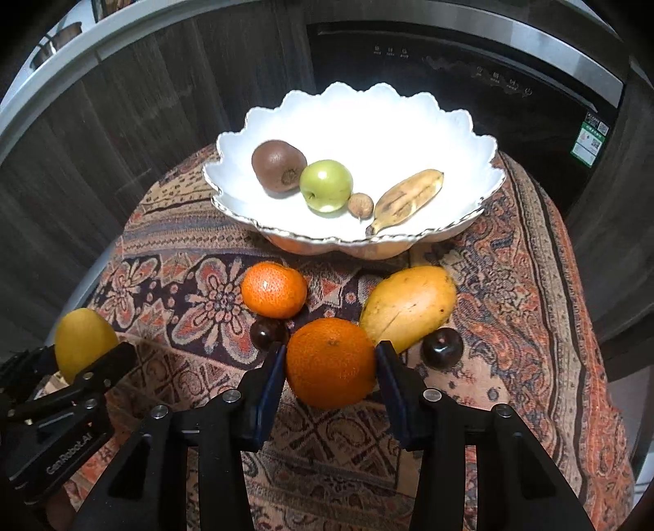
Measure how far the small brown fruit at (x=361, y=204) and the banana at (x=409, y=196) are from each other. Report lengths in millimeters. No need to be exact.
42 millimetres

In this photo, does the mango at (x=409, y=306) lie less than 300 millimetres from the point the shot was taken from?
yep

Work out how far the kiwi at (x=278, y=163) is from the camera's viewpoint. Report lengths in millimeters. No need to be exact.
215 millimetres

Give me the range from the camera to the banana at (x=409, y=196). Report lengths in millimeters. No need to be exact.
199 millimetres

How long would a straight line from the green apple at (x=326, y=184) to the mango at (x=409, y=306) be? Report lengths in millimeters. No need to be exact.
119 millimetres

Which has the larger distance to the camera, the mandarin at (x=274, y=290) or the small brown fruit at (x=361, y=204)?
the small brown fruit

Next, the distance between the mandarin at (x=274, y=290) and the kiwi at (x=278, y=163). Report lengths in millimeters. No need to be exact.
128 millimetres

